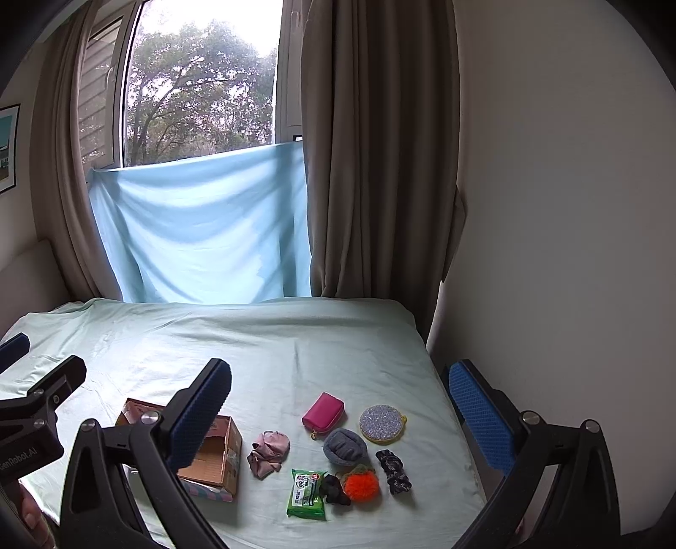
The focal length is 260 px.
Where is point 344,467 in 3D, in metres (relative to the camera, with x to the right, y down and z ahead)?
(0.006, 0.361, 0.428)

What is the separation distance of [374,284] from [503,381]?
0.586 metres

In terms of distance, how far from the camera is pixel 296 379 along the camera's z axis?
2.088ft

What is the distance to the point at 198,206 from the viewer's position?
92.0cm

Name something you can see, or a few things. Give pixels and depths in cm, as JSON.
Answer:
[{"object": "green wipes packet", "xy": [307, 494], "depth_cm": 34.3}, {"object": "magenta pouch", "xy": [323, 412], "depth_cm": 51.5}, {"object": "orange pompom", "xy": [361, 486], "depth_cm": 35.6}, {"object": "dark patterned scrunchie", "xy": [393, 465], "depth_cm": 39.7}, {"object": "crumpled pink cloth", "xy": [268, 454], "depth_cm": 41.5}]

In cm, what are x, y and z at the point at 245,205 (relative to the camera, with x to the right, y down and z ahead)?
(-37.7, -32.2, 94.9)

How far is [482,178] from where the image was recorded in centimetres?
62.6

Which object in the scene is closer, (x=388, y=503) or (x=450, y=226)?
(x=388, y=503)

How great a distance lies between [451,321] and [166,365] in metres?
0.959

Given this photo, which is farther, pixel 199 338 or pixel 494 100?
pixel 199 338

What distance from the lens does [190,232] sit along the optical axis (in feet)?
3.153

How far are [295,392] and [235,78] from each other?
1193 mm

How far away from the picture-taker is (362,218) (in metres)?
0.837

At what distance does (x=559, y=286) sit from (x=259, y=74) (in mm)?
1227

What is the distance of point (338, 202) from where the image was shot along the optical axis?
77.7cm

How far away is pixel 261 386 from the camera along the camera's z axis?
609 millimetres

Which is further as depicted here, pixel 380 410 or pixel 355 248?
pixel 355 248

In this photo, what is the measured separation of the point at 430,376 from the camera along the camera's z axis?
635 mm
